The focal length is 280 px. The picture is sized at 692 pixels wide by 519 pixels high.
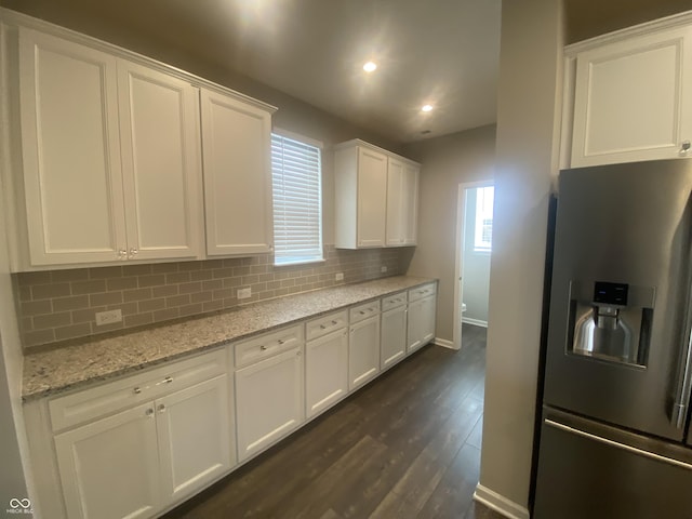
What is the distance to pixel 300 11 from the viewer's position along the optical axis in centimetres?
161

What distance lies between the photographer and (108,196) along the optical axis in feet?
4.80

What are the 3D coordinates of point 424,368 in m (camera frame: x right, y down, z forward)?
(0.93, 1.29, 3.29)

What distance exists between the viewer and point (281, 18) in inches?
65.8

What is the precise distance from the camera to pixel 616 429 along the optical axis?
1.20m

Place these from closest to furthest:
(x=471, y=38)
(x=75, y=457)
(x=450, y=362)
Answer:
(x=75, y=457)
(x=471, y=38)
(x=450, y=362)

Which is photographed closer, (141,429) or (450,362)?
(141,429)

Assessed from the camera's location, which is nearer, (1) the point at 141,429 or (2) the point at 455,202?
(1) the point at 141,429

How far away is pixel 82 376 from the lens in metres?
1.21

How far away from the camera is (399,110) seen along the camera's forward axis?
2.93 metres

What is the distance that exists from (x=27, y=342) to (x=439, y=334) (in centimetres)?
396

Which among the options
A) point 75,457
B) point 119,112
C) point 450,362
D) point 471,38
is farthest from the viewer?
point 450,362

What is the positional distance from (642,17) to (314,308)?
2.75m

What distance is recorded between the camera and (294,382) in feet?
6.84

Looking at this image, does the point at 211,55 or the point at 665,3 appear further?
the point at 211,55

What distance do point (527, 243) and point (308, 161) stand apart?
7.16ft

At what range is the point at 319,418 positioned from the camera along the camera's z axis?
2375 mm

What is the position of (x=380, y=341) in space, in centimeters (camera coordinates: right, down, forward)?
(36, 87, 295)

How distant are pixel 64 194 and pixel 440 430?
113 inches

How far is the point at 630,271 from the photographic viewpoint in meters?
1.13

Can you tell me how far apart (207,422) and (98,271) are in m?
1.10

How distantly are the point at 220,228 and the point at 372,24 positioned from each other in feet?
5.33

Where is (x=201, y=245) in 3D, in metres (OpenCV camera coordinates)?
(-0.96, -0.09, 1.84)
